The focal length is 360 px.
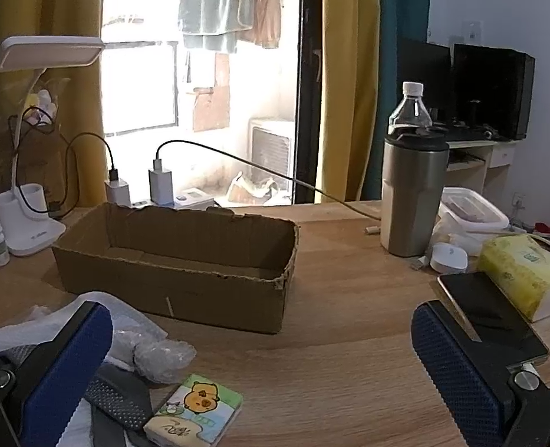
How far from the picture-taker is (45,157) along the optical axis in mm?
510

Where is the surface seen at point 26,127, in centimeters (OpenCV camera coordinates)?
(-38.1, -14.1, 45.0)

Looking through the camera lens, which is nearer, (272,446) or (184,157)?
(272,446)

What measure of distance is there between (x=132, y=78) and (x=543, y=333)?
2199 mm

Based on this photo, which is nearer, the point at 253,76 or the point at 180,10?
the point at 180,10

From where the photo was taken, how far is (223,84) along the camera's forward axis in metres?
2.05

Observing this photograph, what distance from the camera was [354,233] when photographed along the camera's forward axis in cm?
54.8

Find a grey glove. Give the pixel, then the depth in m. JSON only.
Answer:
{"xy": [117, 401], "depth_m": 0.234}

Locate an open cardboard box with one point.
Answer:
(178, 265)

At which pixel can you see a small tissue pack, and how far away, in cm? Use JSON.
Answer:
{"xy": [196, 418], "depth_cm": 22.3}

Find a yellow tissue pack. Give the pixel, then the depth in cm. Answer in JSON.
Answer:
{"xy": [526, 277], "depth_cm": 33.8}

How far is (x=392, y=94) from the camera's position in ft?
3.74

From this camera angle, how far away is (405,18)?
141.0 centimetres

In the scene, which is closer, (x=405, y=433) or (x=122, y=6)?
(x=405, y=433)

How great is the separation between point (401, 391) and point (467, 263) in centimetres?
22.5

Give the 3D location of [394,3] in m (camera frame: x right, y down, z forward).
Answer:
(0.412, -0.730, 1.018)

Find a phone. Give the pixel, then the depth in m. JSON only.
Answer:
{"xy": [491, 318], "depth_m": 0.334}

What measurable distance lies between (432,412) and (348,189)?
39.11 inches

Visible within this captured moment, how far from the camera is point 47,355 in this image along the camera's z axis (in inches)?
2.96

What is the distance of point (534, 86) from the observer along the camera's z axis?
152.4cm

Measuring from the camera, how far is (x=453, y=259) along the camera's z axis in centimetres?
43.0

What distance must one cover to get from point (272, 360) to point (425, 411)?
144mm

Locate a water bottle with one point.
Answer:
(408, 112)
